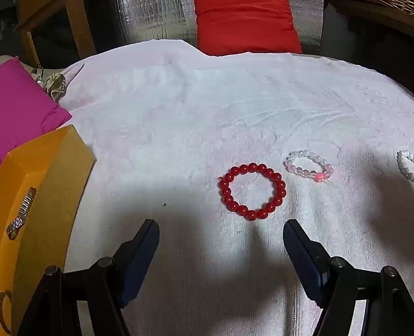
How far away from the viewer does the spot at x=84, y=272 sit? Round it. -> approximately 0.07 m
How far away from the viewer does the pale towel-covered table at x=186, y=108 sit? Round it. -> approximately 0.31 m
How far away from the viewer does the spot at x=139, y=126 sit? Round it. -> approximately 0.29 m
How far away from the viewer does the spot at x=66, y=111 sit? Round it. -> approximately 0.42 m
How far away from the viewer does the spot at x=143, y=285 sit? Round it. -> approximately 0.14 m
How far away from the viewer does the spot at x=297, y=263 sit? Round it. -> approximately 0.08 m
